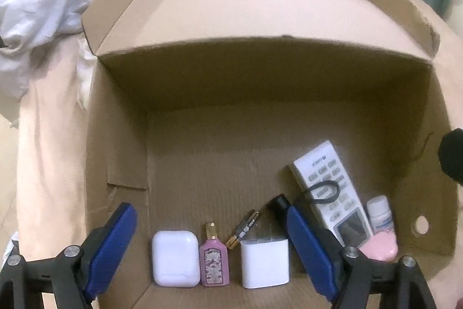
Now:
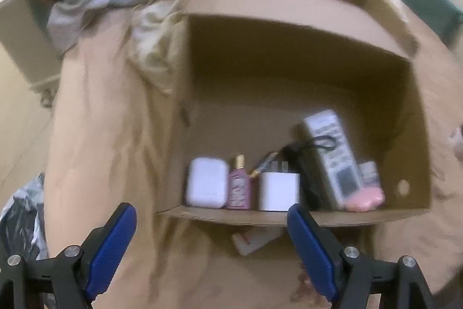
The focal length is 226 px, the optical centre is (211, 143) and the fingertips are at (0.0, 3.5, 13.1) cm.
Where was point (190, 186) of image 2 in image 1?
[156, 265]
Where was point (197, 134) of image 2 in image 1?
[157, 199]
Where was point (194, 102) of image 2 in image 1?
[147, 157]
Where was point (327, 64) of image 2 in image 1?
[319, 80]
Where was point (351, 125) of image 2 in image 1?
[356, 153]
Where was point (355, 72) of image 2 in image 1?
[358, 85]
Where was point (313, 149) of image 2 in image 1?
[309, 203]
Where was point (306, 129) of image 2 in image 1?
[298, 176]
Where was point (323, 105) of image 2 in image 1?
[318, 133]
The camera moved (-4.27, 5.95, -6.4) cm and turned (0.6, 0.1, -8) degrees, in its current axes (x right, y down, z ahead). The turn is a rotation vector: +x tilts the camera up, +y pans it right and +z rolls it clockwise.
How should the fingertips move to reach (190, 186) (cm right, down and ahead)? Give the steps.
Match in image 1: (156, 265)
Lens distortion: too large to triangulate
Depth ≈ 23.8 cm
Right of the camera = (x - centre x) * depth / focal length = (190 - 211) * 23.8 / 226 = -2.2 cm
Down from the camera = (y - centre y) * depth / focal length = (186 - 143) * 23.8 / 226 = 4.5 cm
Offset = (right, down, depth) - fingertips = (-2.2, 4.5, 23.8) - (0.0, 3.5, 13.1) = (-2.2, 1.0, 10.7) cm
Would closing now pinch that exact spot? no
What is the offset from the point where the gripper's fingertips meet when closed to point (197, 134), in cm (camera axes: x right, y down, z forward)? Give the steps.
Match in image 1: (157, 199)
Lens distortion: small
With the camera's turn undone = (157, 199) rotated by (-0.6, -0.1, 8) degrees = (149, 193)
Disparity in y = 193 - 134 = 59 px
Pixels from centre = 193 - 143 = 50 px
Depth = (focal length * move down - pixels from centre * move ahead) / disparity = (226 * 5.95 - 50 * (-6.4)) / 59 = (1344.7 - (-320)) / 59 = 1664.7 / 59 = 28.2 cm
Right of the camera = (x - centre x) * depth / focal length = (197 - 211) * 28.2 / 226 = -1.7 cm
Down from the camera = (y - centre y) * depth / focal length = (134 - 143) * 28.2 / 226 = -1.1 cm
Offset = (right, down, depth) - fingertips = (-1.7, -1.1, 28.2) - (0.0, 3.5, 13.1) = (-1.7, -4.6, 15.1) cm
Would closing now pinch that exact spot? no
